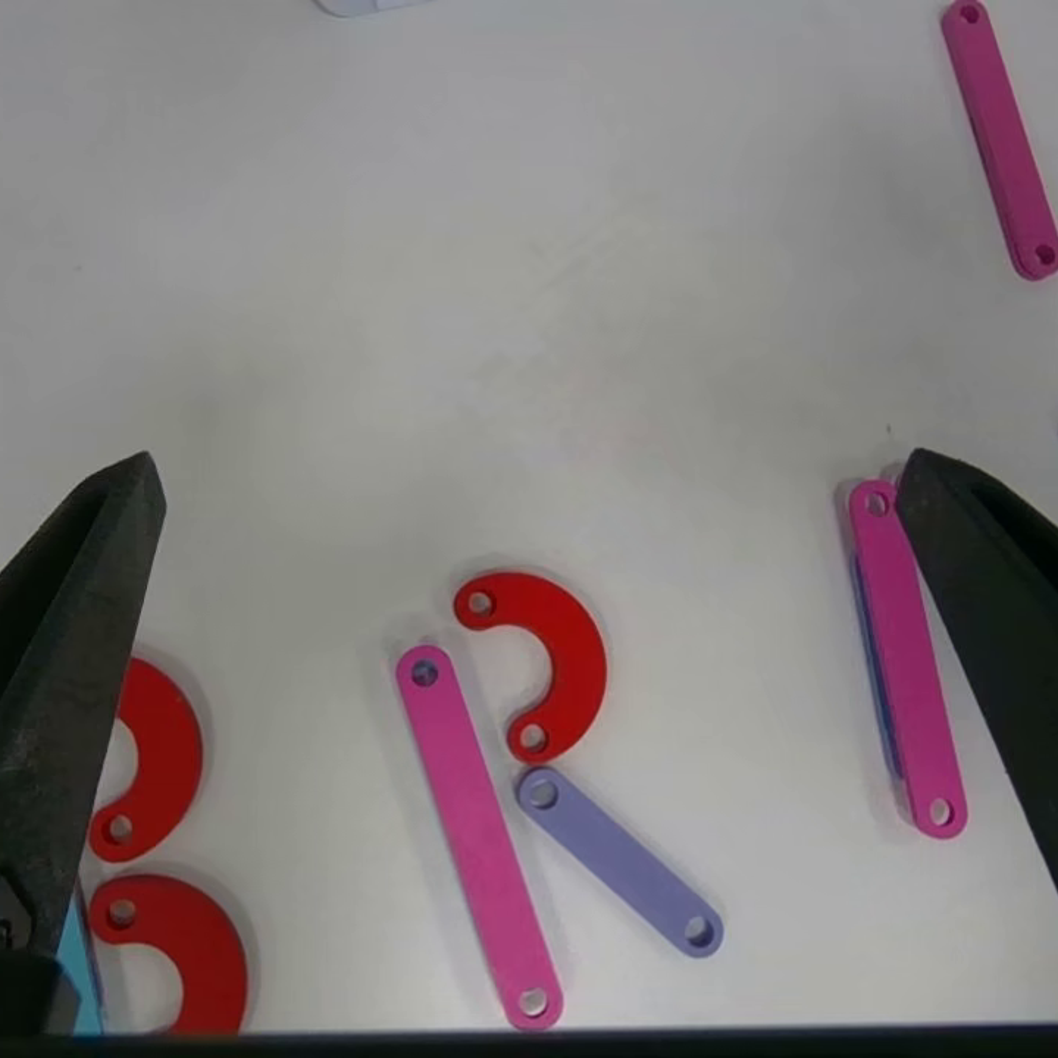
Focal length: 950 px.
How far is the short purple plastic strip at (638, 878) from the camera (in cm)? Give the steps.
Real size ≈ 9.0 cm
Edge pixels: (523, 775), (717, 948)
Size in the image = √((717 - 523)² + (948 - 775)²) = 260 px
Distance = focal length × real size / size in the image = 950 × 9.0 / 260 = 32.9 cm
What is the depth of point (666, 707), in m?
0.34
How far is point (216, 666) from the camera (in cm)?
33.0
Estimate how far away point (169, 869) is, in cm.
31.5
